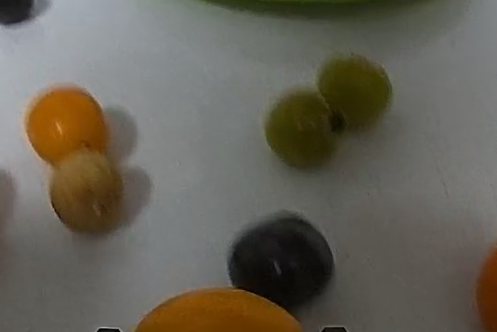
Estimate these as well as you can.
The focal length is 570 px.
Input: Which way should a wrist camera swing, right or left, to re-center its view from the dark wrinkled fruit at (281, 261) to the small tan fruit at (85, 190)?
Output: Left.
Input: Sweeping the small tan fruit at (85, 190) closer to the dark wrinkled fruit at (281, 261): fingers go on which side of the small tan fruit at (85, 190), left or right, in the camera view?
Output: Left.
